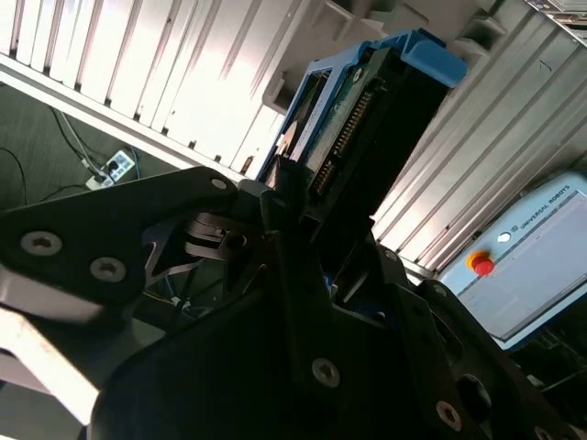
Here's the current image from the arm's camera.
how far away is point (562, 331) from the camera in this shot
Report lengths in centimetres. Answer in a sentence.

Relative to the camera, point (562, 331) sits at a depth of 176.3 centimetres.

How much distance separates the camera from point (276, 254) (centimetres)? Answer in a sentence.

Looking through the camera, point (276, 254) is about 9.0 centimetres away.

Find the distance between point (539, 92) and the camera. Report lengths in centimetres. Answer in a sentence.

Looking through the camera, point (539, 92) is about 45.7 centimetres away.

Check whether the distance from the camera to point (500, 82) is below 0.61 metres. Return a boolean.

True

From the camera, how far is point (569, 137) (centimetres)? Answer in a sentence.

The z-distance from the camera to point (569, 137) is 48.6 centimetres.

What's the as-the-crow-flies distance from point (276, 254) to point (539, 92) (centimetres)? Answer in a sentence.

The distance separating point (276, 254) and point (539, 92) is roughly 51.4 centimetres.

